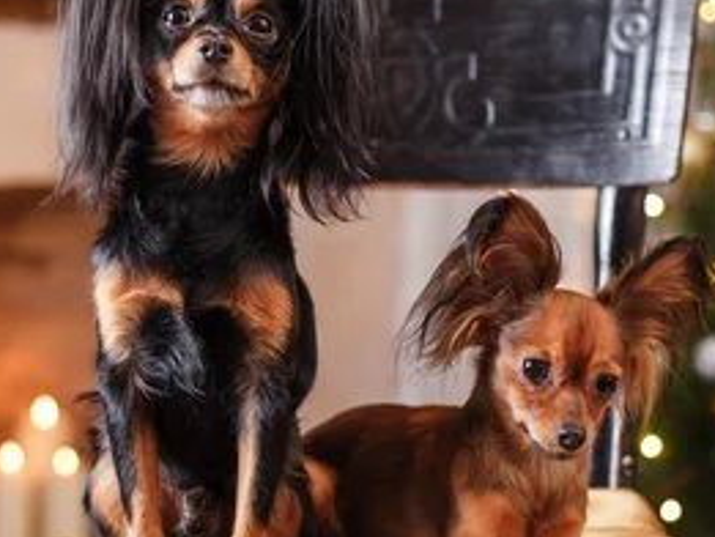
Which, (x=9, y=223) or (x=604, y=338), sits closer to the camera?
(x=604, y=338)

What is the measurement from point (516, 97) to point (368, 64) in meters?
0.48

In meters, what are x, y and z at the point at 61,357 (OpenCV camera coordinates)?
(-0.52, 0.16, 3.36)

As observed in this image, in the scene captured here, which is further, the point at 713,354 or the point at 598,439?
the point at 713,354

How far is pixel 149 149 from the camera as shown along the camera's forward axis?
1.26 meters

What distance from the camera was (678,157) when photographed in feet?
5.46

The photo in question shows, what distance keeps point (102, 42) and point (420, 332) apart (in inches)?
11.0

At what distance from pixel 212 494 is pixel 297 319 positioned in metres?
0.15

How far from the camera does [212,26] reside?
3.98 ft

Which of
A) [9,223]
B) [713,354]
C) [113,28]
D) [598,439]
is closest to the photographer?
[113,28]

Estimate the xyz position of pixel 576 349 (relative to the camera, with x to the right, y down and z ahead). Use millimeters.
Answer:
(139, 51, 1217)

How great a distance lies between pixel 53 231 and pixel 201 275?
7.02 feet

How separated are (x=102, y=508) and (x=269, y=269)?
23cm

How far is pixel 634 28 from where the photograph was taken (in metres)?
1.70

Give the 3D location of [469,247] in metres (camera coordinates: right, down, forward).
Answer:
(0.07, -0.01, 1.20)

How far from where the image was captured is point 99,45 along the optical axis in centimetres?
122

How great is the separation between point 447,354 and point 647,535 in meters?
0.32

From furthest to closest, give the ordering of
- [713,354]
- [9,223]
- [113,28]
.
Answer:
[9,223] → [713,354] → [113,28]

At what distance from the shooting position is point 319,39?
1247mm

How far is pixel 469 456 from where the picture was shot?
1.28 meters

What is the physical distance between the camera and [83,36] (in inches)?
48.0

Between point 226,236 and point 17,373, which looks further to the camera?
point 17,373

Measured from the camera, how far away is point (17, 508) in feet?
10.1
